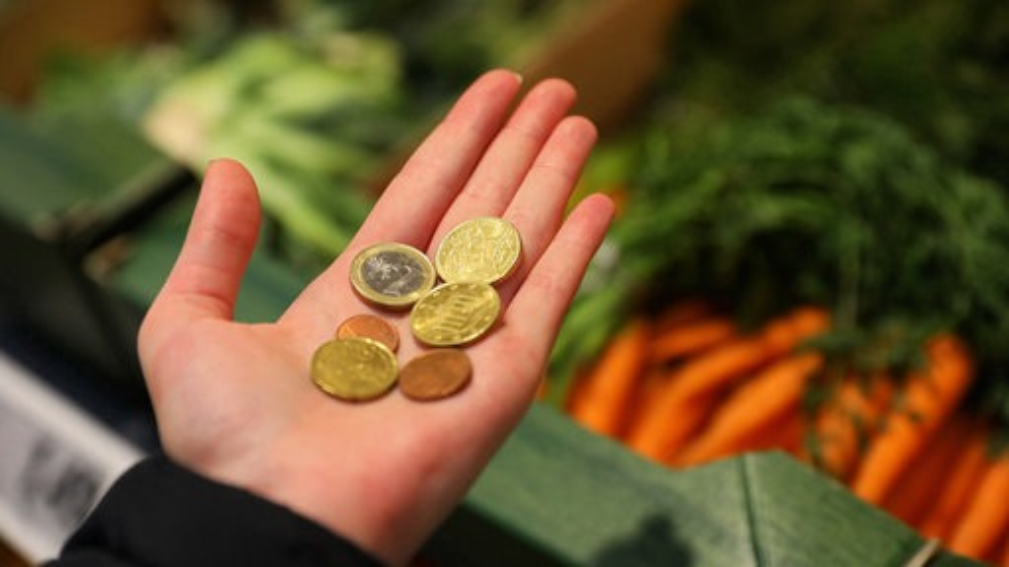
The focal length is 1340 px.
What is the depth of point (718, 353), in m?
0.48
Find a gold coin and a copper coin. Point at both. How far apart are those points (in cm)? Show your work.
Gold coin: pixel (456, 314), depth ≈ 34.1 cm
Copper coin: pixel (436, 375), depth ≈ 32.7 cm
Difference in the image plane ≈ 1.5 cm
Depth difference = 34.1 − 32.7 = 1.4 cm
Straight-line distance = √(difference in the image plane² + depth difference²) = √(1.5² + 1.4²) = 2.1 cm
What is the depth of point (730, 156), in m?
0.49
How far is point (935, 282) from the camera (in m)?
0.45
